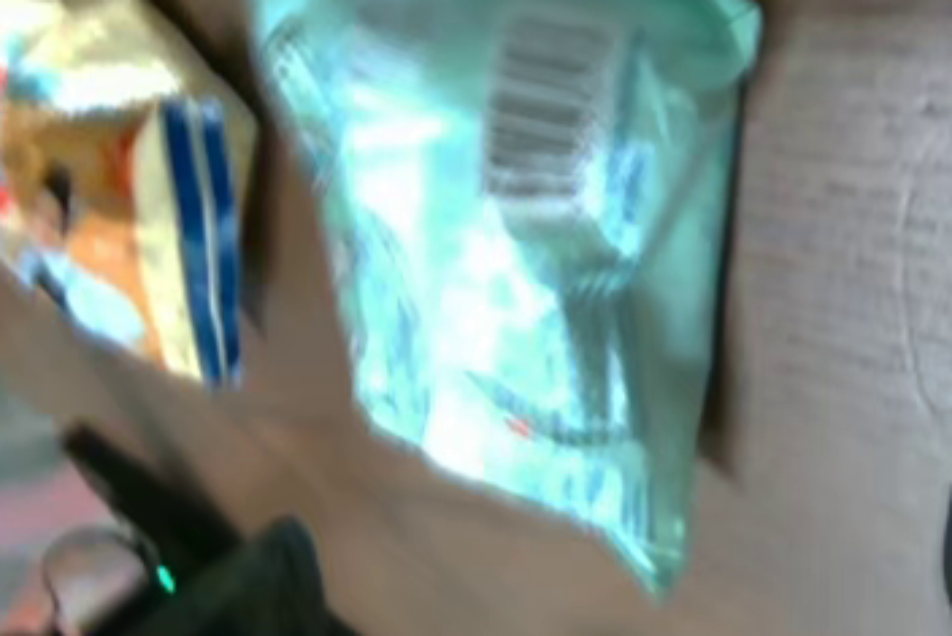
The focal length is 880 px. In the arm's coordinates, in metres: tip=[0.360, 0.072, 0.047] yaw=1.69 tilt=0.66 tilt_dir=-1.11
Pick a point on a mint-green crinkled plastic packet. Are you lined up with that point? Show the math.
Mint-green crinkled plastic packet: at (520, 228)
Where the gripper would land if lowered straight down: (835, 293)
Gap right in the picture ≈ -0.032 m
Gap up in the picture ≈ 0.018 m
Picture right, in the arm's axes = (cos(yaw), sin(yaw)) = (cos(1.69), sin(1.69)) = (-0.119, 0.993)
Picture up, in the arm's axes = (-sin(yaw), cos(yaw)) = (-0.993, -0.119)
Move = gap right · picture right + gap up · picture up = -0.032 · (-0.119, 0.993) + 0.018 · (-0.993, -0.119) = (-0.014, -0.034) m
Target = tip + move = (0.360, 0.072) + (-0.014, -0.034) = (0.346, 0.038) m
Length of the move = √((-0.014)² + (-0.034)²) = 0.037 m
Lined up (within 0.02 m)? 0.037 ≥ 0.02, so no
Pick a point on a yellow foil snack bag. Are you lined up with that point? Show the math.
Yellow foil snack bag: at (104, 171)
Where the gripper would land if lowered straight down: (835, 293)
Gap right in the picture ≈ -0.167 m
Gap up in the picture ≈ -0.022 m (measured in the arm's xy plane; from this camera angle, the point appears above the landing spot)
Picture right, in the arm's axes = (cos(yaw), sin(yaw)) = (cos(1.69), sin(1.69)) = (-0.119, 0.993)
Picture up, in the arm's axes = (-sin(yaw), cos(yaw)) = (-0.993, -0.119)
Move = gap right · picture right + gap up · picture up = -0.167 · (-0.119, 0.993) + (-0.022) · (-0.993, -0.119) = (0.042, -0.163) m
Target = tip + move = (0.360, 0.072) + (0.042, -0.163) = (0.402, -0.091) m
Length of the move = √(0.042² + (-0.163)²) = 0.168 m
Lined up (within 0.02 m)? 0.168 ≥ 0.02, so no
